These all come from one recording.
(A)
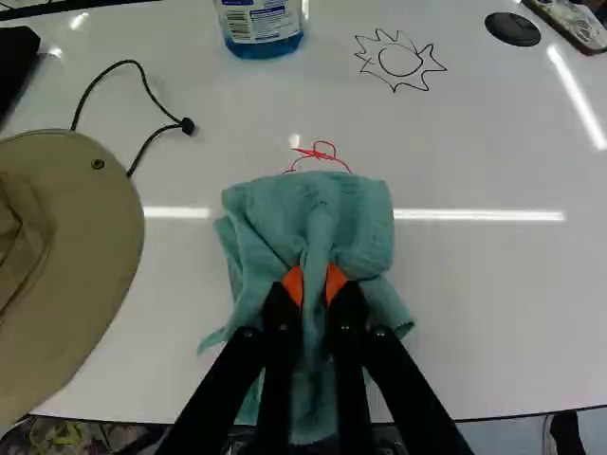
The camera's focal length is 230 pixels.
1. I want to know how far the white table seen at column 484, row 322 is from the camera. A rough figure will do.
202 millimetres
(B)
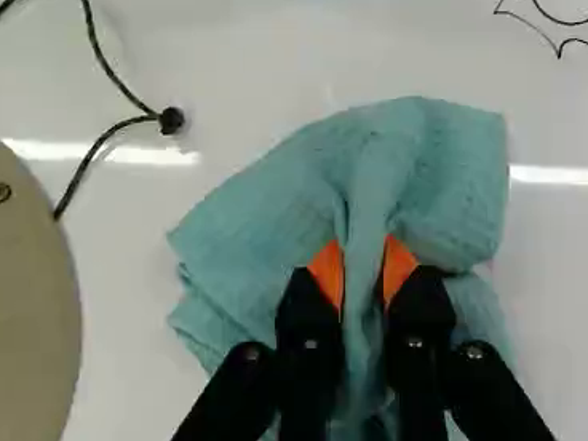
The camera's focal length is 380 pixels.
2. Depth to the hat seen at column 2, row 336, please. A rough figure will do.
233 millimetres
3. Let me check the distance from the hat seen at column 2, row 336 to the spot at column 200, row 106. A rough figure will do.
167 millimetres
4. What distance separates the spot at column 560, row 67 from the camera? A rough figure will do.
228 millimetres
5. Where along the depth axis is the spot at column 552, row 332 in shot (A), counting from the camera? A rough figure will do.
198 millimetres
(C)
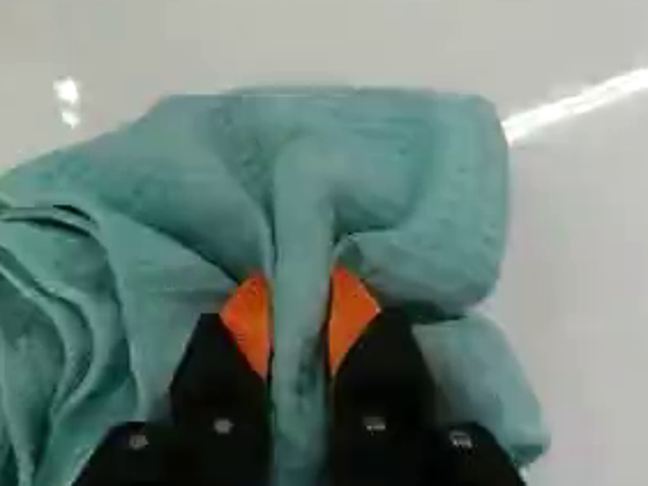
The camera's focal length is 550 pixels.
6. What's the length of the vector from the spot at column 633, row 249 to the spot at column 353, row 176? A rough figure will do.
135 millimetres
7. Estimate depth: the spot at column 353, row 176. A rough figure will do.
163 millimetres
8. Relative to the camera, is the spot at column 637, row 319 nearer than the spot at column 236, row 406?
no
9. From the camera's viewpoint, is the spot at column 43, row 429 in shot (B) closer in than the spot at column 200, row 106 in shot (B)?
yes
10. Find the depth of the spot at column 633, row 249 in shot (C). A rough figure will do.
229 millimetres
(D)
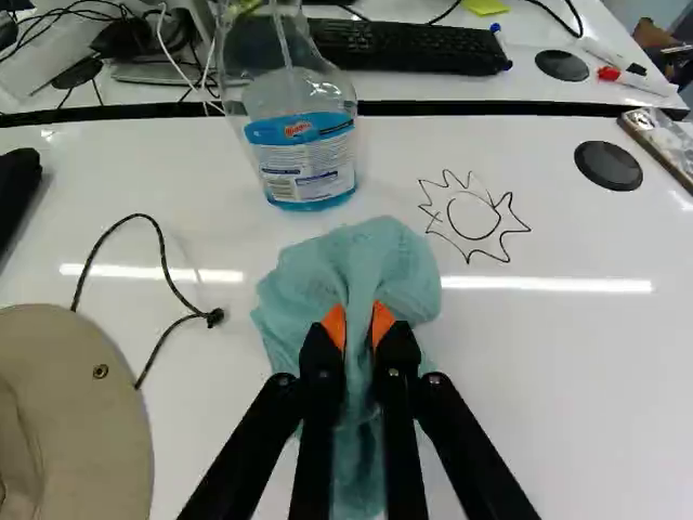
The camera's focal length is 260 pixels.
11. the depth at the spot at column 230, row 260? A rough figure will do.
283 millimetres
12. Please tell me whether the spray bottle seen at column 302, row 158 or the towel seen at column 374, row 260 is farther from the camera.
the spray bottle
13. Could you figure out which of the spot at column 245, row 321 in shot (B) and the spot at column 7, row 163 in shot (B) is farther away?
the spot at column 7, row 163 in shot (B)
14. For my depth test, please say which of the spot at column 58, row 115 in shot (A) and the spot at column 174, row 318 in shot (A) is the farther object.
the spot at column 58, row 115 in shot (A)
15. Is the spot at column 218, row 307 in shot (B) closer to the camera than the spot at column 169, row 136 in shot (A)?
yes
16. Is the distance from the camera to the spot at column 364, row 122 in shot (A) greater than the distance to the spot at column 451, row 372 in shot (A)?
yes
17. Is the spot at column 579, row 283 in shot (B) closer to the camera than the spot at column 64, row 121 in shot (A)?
yes
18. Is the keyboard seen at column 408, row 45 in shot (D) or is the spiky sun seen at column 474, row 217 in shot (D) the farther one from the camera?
the keyboard
